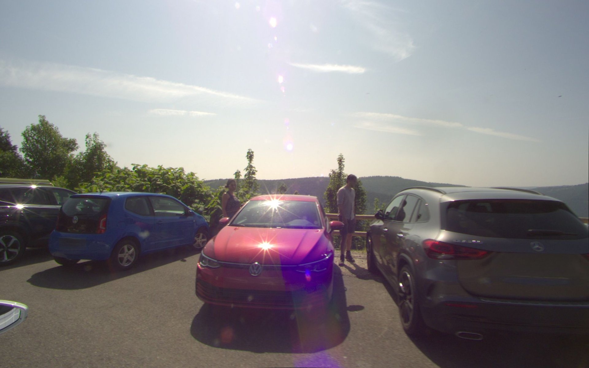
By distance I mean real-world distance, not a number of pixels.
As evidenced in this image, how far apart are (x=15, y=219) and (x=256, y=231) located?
5.53 meters

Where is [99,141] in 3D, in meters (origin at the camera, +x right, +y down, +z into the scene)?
(-12.29, -2.92, 18.94)

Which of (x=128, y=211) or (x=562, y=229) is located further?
(x=128, y=211)

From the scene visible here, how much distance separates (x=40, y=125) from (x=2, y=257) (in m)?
29.1

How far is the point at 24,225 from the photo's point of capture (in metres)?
6.25

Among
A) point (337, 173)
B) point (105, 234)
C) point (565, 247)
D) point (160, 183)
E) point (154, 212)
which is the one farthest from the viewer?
point (337, 173)

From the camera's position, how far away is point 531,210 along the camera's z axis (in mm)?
2934

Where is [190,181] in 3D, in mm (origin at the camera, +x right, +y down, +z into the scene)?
(-3721, -277, 10735)

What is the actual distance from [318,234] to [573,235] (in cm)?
256

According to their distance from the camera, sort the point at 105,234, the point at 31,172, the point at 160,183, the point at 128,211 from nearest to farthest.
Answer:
the point at 105,234
the point at 128,211
the point at 160,183
the point at 31,172

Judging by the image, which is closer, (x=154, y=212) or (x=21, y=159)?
(x=154, y=212)

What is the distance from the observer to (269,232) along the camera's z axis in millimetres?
4063

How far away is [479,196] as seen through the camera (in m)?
3.07

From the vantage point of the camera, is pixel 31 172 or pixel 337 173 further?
pixel 31 172

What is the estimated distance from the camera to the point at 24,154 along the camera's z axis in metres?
27.7

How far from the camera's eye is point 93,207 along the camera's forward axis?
18.2 feet

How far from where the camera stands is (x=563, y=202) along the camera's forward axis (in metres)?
2.81

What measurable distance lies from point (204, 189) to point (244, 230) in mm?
7198

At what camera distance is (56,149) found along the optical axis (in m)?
28.3

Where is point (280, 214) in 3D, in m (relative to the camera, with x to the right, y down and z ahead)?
(-0.31, 0.53, 6.66)

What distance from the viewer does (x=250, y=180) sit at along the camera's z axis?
15.9 meters

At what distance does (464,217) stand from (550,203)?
0.83m

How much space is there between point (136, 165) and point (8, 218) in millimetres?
5895
